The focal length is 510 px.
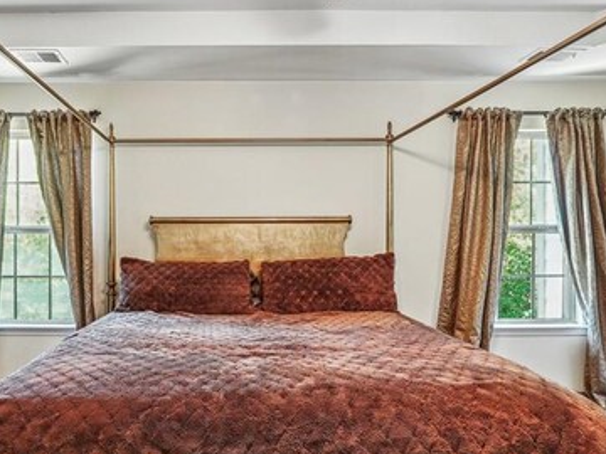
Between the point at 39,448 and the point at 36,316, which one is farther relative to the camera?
the point at 36,316

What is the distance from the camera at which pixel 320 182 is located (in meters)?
3.59

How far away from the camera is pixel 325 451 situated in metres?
1.23

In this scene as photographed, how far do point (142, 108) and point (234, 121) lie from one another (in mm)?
653

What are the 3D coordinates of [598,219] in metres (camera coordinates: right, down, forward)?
(1.88, -0.04, 3.56)

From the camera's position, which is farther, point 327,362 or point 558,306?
point 558,306

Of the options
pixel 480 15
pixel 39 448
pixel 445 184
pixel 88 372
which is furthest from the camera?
pixel 445 184

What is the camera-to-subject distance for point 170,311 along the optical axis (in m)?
2.78

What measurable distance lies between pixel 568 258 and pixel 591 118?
0.94 meters

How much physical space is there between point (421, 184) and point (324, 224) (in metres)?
0.75

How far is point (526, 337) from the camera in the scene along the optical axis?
3.71m

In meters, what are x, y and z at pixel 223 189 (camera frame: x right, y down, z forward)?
(-0.57, -0.26, 3.50)

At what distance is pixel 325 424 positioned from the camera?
1.26 metres

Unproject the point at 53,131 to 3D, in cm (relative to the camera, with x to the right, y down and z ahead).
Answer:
(-166, -63, 321)

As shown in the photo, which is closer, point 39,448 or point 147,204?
point 39,448

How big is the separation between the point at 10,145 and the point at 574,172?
3.88 meters

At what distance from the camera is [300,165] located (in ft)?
11.7

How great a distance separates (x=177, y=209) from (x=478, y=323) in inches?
84.4

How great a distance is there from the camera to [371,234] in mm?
3632

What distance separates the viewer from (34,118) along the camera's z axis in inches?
126

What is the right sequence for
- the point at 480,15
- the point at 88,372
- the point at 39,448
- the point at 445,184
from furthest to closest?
the point at 445,184 > the point at 480,15 > the point at 88,372 > the point at 39,448

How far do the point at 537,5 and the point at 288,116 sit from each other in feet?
5.15

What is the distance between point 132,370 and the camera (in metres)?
1.47
